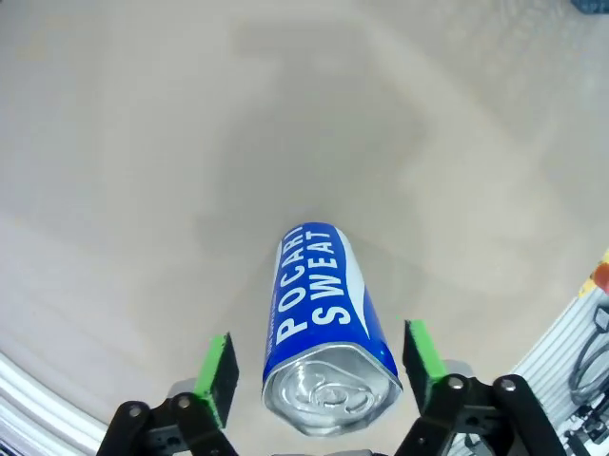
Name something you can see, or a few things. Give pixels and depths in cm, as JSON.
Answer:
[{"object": "can", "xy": [324, 314], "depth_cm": 12.2}]

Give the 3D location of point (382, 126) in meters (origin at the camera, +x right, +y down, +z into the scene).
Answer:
(0.045, -0.076, 0.207)

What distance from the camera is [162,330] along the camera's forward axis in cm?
25.7

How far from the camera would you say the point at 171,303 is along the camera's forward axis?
0.814 feet

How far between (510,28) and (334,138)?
15.7 cm

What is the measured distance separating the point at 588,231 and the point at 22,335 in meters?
0.566

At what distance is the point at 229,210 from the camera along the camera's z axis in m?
0.223

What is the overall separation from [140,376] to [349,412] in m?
0.241

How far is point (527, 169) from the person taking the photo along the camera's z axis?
8.75 inches

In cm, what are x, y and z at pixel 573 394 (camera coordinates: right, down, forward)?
(56.6, 32.2, 53.8)

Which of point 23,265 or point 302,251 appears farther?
point 23,265

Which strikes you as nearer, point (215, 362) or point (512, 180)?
point (215, 362)

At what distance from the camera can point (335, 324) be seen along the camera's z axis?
118 mm

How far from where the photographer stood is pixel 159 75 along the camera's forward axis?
0.607 ft

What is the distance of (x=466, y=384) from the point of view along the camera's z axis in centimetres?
9.5

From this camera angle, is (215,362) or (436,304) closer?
(215,362)

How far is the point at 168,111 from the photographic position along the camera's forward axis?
19.5 centimetres

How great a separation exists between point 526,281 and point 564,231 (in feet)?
0.189
